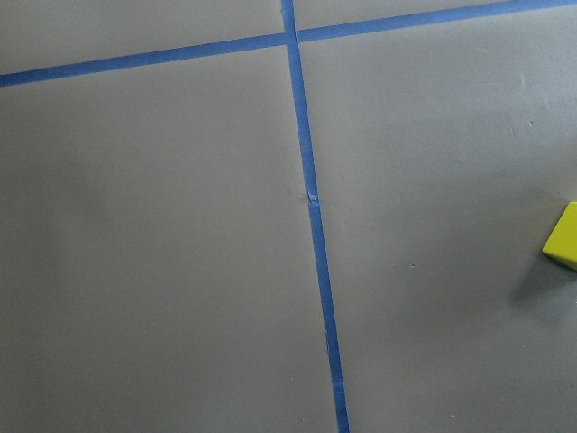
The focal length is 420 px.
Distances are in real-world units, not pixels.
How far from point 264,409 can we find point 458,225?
23.1 cm

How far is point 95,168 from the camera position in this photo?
352 millimetres

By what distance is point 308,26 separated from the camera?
342 mm

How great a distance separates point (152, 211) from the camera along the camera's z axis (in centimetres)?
35.4

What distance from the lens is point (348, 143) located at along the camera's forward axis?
0.350m

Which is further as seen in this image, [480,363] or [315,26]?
[480,363]

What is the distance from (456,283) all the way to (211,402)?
236 millimetres

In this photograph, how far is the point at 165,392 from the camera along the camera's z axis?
1.204 ft

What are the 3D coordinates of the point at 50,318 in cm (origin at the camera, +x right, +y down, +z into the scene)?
(-20.6, 8.6, 36.2)

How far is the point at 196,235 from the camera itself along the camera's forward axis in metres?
0.356

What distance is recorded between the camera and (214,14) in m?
0.342

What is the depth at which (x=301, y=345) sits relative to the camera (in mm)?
363

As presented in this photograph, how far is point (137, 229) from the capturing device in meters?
0.356

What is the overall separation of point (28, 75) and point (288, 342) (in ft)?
1.024

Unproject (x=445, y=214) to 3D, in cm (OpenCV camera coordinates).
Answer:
(13.2, -0.4, 35.4)

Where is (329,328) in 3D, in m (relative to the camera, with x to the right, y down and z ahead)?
(0.035, 0.095, 0.362)

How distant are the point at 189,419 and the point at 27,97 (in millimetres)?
307

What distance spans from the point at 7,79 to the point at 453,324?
42.8cm

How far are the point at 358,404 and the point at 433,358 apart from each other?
77 millimetres
